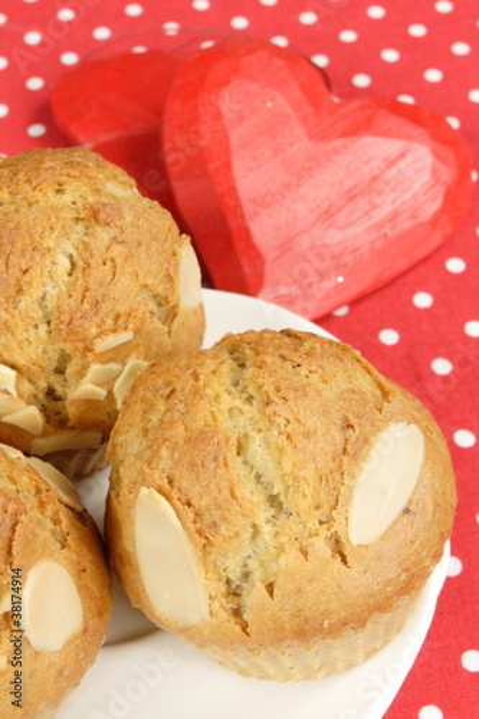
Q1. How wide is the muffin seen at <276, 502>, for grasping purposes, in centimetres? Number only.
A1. 6

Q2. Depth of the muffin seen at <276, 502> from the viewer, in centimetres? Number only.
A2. 22

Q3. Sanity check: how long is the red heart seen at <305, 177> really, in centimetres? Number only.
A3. 8

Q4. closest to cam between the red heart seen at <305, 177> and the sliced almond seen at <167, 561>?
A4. sliced almond

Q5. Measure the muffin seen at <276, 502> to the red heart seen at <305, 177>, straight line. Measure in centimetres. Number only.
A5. 12

